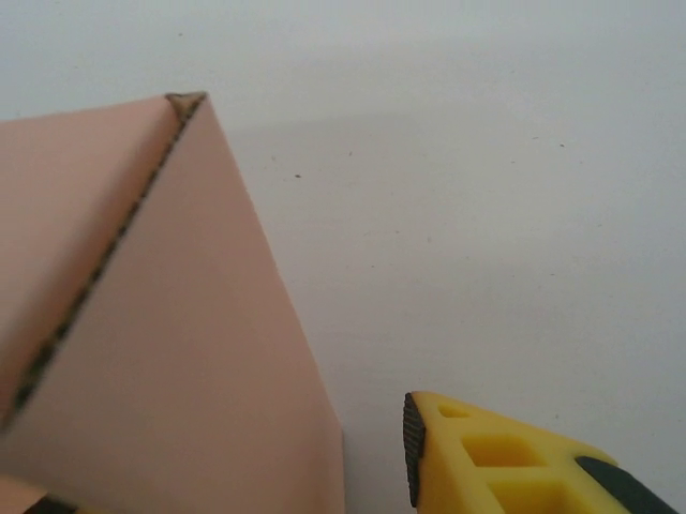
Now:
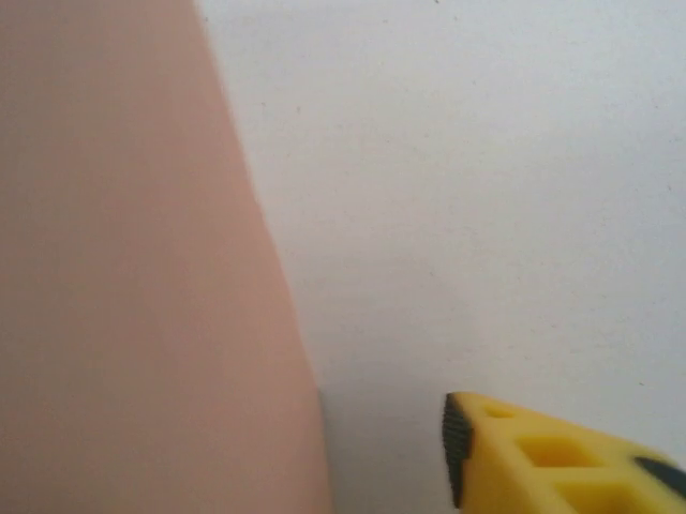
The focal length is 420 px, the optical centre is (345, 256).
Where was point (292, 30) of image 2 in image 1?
[425, 165]
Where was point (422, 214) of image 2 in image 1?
[547, 353]
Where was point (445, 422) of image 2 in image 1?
on the gripper
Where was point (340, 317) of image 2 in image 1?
hidden
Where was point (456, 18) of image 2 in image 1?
[581, 162]
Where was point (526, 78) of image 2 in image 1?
[655, 224]
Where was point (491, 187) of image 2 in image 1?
[619, 333]
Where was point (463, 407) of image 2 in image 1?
on the gripper
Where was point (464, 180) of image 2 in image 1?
[590, 322]
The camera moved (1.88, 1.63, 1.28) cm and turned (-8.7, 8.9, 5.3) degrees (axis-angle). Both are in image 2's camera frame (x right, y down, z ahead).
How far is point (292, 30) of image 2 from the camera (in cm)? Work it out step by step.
Match in image 1: (425, 165)
Lens distortion: small
With the camera's turn undone = (425, 165) rotated by (8.7, -8.9, -5.3) degrees = (349, 93)
Parallax in y = 93 − 30 = 63 px
Pixels from centre = 93 − 256 = -163 px
Depth = (focal length × move down − pixels from centre × move ahead) / parallax = (420 × 1.63 − (-163) × 1.28) / 63 = (684.6 − (-208.64)) / 63 = 893.24 / 63 = 14.2 cm
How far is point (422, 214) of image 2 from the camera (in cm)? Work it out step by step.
Match in image 1: (547, 353)
Lens distortion: small
With the camera's turn undone = (547, 353) rotated by (8.7, -8.9, -5.3) degrees = (473, 269)
Parallax in y = 269 − 214 = 55 px
Pixels from centre = 269 − 256 = 13 px
Depth = (focal length × move down − pixels from centre × move ahead) / parallax = (420 × 1.63 − 13 × 1.28) / 55 = (684.6 − 16.64) / 55 = 667.96 / 55 = 12.1 cm
